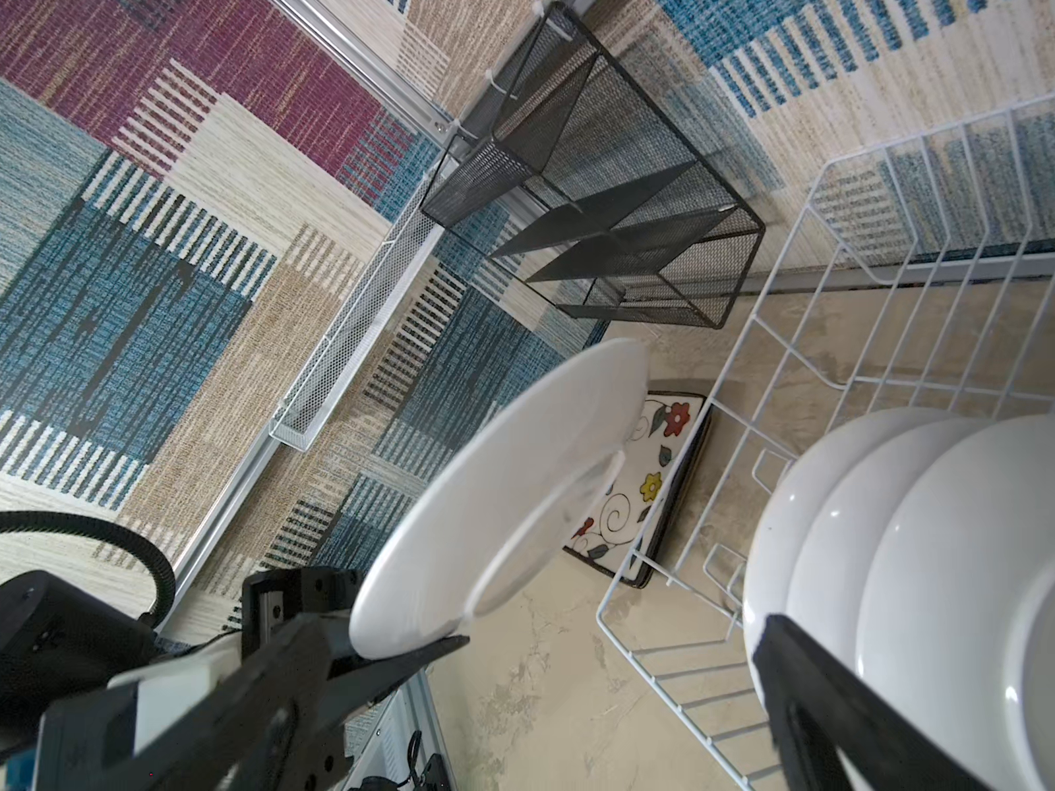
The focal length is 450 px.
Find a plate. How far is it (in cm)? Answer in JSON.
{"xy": [508, 498], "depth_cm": 18.4}
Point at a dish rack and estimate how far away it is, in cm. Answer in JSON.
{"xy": [978, 265], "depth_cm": 38.0}
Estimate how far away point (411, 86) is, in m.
0.671
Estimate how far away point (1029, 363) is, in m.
0.324
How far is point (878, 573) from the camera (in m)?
0.183
